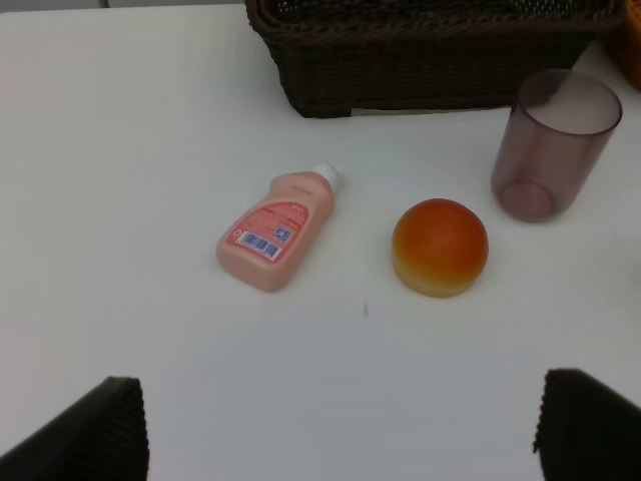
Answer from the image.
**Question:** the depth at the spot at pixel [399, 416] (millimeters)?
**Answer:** 380 millimeters.

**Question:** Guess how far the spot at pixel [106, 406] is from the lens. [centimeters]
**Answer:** 10.1 centimeters.

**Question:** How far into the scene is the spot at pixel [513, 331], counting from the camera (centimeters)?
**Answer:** 42.1 centimeters.

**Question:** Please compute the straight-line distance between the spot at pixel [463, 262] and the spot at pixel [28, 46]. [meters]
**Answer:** 0.497 meters.

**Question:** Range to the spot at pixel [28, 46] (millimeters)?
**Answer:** 628 millimeters.

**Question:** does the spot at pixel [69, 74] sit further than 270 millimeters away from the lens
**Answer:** Yep.

